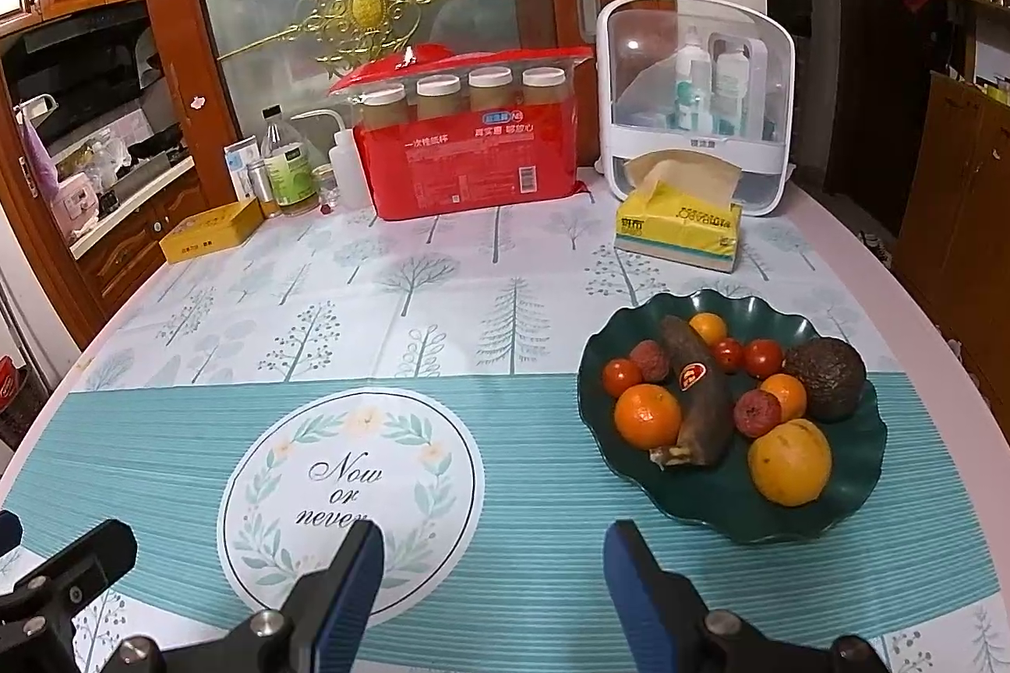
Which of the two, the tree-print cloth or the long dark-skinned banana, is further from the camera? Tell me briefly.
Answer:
the tree-print cloth
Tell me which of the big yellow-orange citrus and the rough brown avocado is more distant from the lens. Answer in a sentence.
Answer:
The rough brown avocado is the more distant one.
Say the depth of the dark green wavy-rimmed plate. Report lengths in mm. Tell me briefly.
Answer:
Looks like 266 mm.
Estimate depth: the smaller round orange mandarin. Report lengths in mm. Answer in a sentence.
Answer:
Its depth is about 285 mm.
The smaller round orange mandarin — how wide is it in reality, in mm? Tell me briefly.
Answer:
Close to 44 mm.
